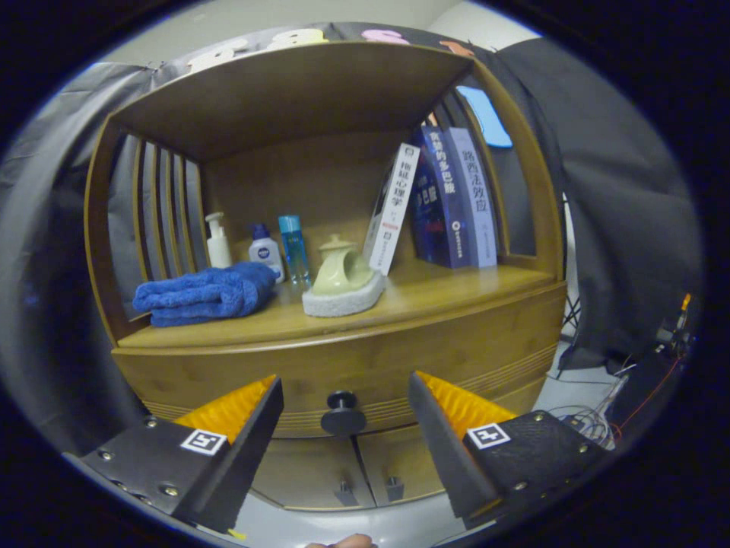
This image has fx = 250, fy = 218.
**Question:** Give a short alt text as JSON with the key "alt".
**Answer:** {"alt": "Fisheye view of a wooden cabinet holding a blue towel, bottles, a green-handled brush and books, with gripper jaws in front"}

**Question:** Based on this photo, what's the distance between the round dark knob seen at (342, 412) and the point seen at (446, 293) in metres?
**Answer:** 0.16 m

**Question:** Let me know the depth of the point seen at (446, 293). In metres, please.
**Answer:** 0.25 m

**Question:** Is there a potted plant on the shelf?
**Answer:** No, there's no potted plant.

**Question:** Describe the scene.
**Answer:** A fisheye camera looks at a wooden cabinet with an open shelf holding a folded blue towel, three bottles, a pale green-handled scrubber and some books. Below the shelf are a drawer and doors with dark knobs. Two gripper jaws with orange inner faces and square markers reach in from the bottom, and dark sheeting hangs around the cabinet.

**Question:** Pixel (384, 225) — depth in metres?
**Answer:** 0.38 m

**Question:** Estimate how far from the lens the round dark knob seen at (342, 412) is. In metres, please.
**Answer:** 0.17 m

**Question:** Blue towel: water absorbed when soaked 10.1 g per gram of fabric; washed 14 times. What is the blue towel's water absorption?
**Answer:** 10.1 g per gram of fabric

